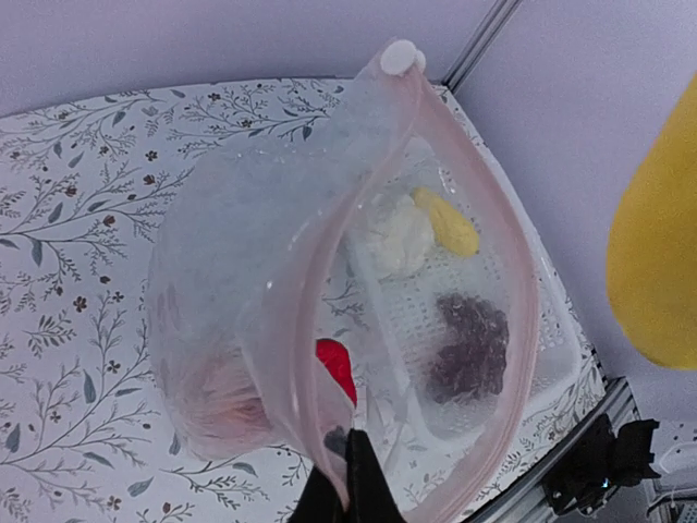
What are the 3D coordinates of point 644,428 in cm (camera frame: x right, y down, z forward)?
(39.5, 22.7, 34.4)

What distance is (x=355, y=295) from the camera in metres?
0.235

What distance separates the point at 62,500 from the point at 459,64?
3.206ft

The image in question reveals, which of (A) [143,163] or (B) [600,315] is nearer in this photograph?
(A) [143,163]

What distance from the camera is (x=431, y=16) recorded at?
0.574 m

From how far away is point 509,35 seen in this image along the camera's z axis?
2.004ft

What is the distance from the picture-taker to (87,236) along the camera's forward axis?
35.8 centimetres

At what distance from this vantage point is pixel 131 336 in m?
0.336

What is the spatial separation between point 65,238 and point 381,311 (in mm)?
370

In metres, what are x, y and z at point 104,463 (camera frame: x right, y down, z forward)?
(-0.235, 0.201, 0.271)

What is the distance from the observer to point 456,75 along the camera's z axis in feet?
2.434

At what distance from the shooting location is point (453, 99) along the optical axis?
72.1 cm

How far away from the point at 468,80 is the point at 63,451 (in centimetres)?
93.7

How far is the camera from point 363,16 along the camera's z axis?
529 mm

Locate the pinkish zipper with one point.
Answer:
(512,283)

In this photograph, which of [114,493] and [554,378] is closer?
[114,493]

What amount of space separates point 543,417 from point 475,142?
1.675 feet

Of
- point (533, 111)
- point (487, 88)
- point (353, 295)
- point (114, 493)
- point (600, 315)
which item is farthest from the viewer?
point (487, 88)
